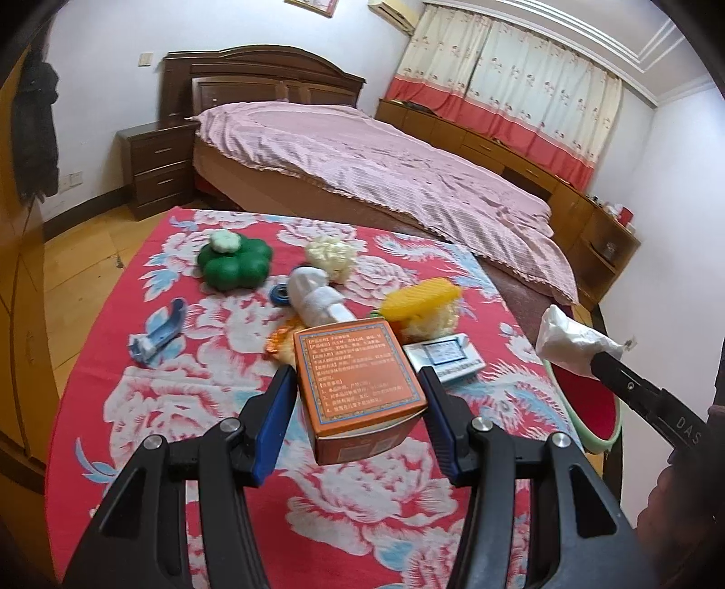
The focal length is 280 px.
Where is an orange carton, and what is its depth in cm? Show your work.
Position in the image: (363, 399)
Edge pixels: (302, 400), (416, 377)
Apparent size = sqrt((416 - 302)^2 + (400 - 377)^2) = 116 px
True size ≈ 4.5 cm
Depth = focal length * true size / apparent size = 280 * 4.5 / 116 = 10.9 cm
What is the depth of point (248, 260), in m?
0.296
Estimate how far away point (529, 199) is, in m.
1.586
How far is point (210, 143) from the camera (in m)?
1.109
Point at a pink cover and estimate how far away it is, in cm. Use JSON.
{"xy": [265, 140], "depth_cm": 106.4}
